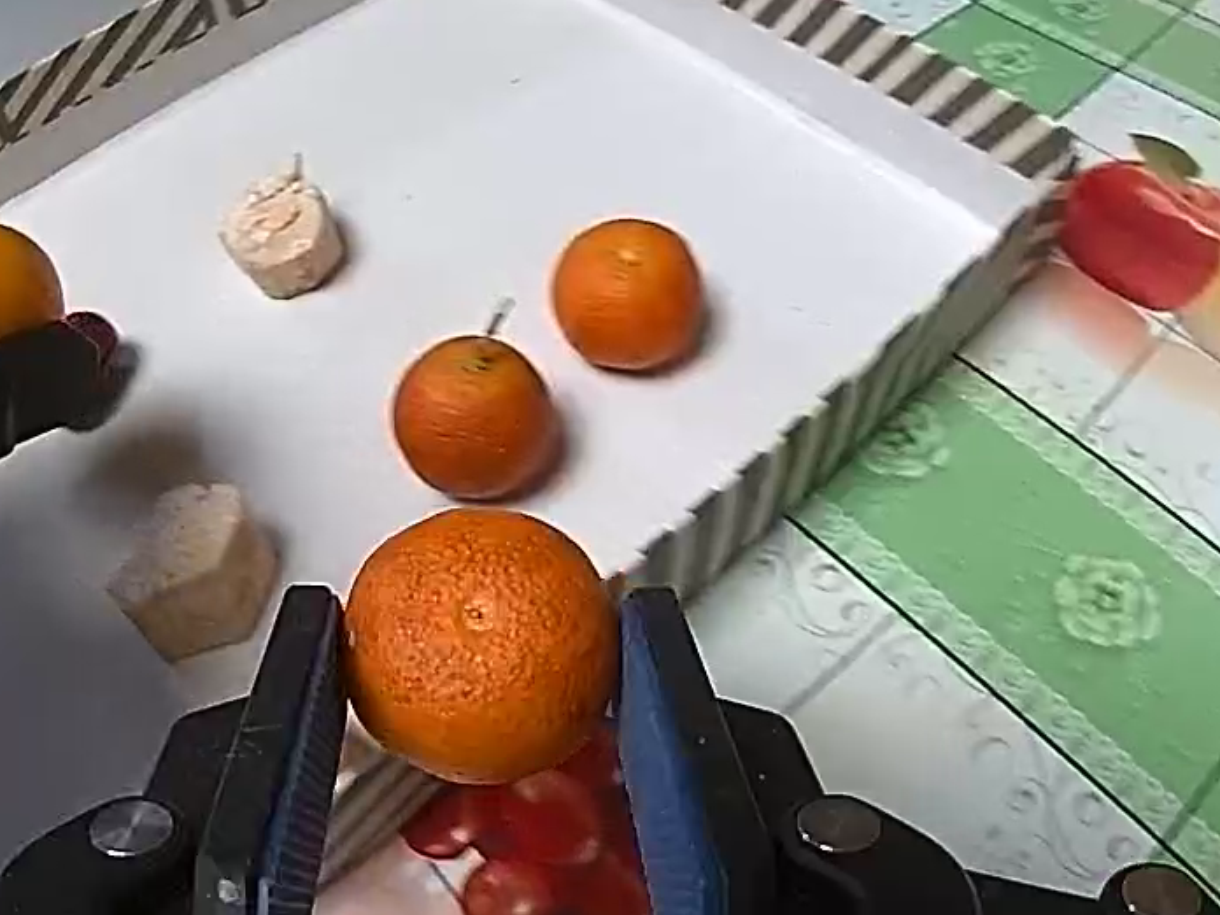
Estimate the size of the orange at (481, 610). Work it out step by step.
True size ≈ 3.0 cm
Edges: (481, 510), (481, 784)
Size in pixels = 784 - 510 = 274 px
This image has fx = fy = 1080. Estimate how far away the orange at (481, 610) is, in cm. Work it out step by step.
Distance from the camera = focal length × true size / size in pixels = 1080 × 3.0 / 274 = 11.8 cm
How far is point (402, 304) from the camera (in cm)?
25.7
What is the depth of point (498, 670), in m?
0.106
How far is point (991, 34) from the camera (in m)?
0.314
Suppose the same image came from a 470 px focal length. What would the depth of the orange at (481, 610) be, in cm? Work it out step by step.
Distance from the camera = focal length × true size / size in pixels = 470 × 3.0 / 274 = 5.1 cm
